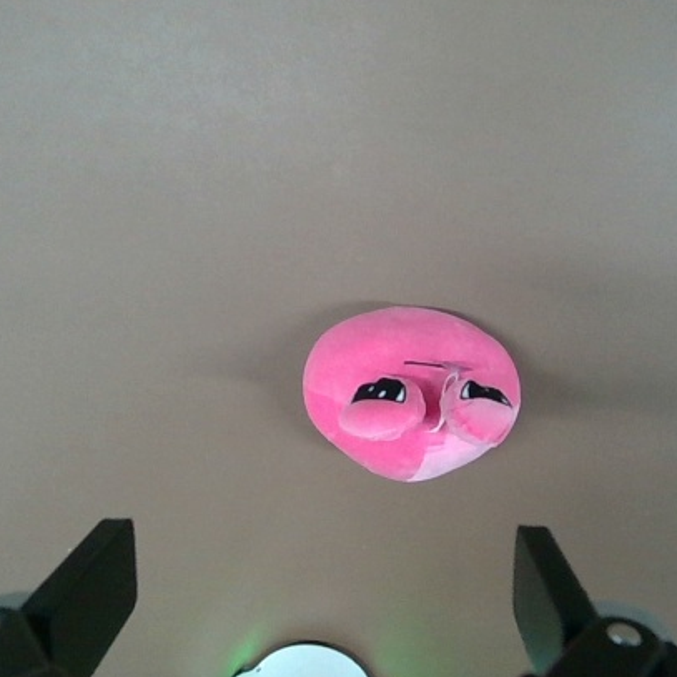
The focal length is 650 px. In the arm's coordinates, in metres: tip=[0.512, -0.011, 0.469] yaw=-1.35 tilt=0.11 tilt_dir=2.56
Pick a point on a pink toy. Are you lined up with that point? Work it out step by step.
Pink toy: pixel (411, 390)
Spot straight below the gripper: (391, 315)
Error right in the image ≈ 0.019 m
Error up in the image ≈ -0.037 m
Image right, in the arm's axes = (cos(yaw), sin(yaw)) = (cos(-1.35), sin(-1.35)) = (0.219, -0.976)
Image up, in the arm's axes = (-sin(yaw), cos(yaw)) = (0.976, 0.219)
Move = error right × image right + error up × image up = 0.019 × (0.219, -0.976) + (-0.037) × (0.976, 0.219) = (-0.032, -0.027) m
New position = tip + move = (0.512, -0.011) + (-0.032, -0.027) = (0.480, -0.038) m
Length of the move = √((-0.032)² + (-0.027)²) = 0.042 m
Lined up (within 0.02 m)? 0.042 ≥ 0.02, so no
